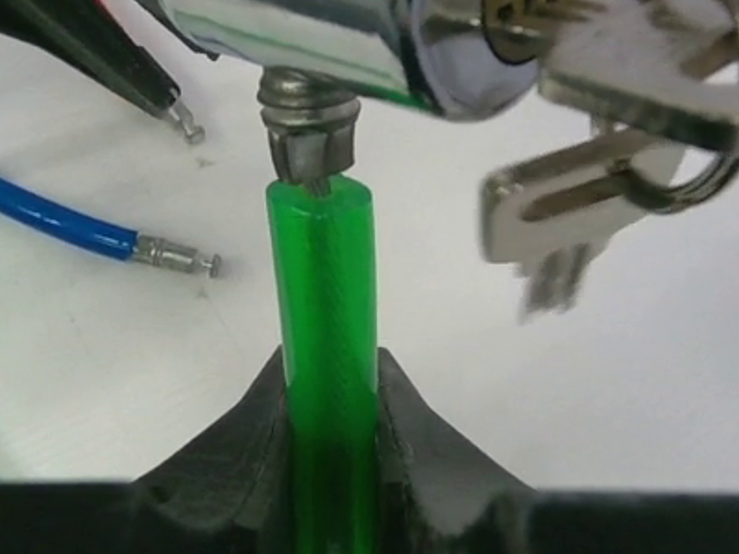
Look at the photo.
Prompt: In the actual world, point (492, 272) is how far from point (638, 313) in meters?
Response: Approximately 0.065 m.

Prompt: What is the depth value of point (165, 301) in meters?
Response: Approximately 0.266 m.

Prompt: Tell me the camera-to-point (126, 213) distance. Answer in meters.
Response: Approximately 0.281 m.

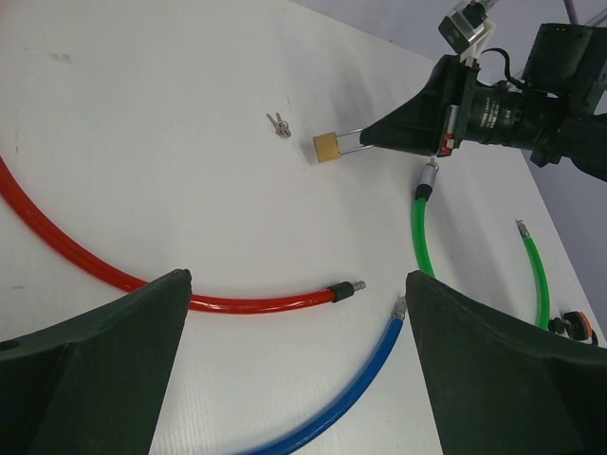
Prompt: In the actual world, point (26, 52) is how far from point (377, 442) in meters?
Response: Approximately 0.459 m.

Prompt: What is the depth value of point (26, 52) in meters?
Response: Approximately 0.304 m.

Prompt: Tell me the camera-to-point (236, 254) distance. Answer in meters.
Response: Approximately 0.337 m.

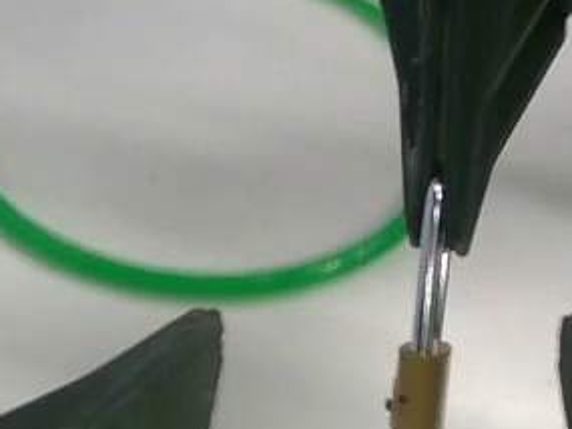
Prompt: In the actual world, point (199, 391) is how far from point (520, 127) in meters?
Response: Approximately 0.385 m.

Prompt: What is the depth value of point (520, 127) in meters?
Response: Approximately 0.476 m.

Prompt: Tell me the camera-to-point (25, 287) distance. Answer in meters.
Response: Approximately 0.383 m.

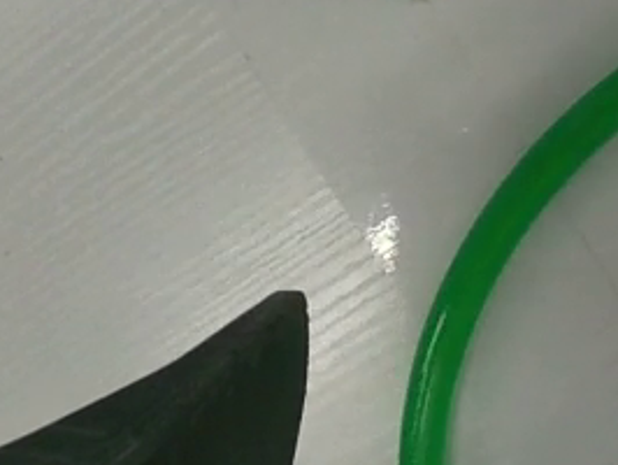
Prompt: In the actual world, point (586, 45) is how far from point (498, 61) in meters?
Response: Approximately 0.023 m.

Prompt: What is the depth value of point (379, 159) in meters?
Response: Approximately 0.238 m.

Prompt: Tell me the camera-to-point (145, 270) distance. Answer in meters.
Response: Approximately 0.257 m.

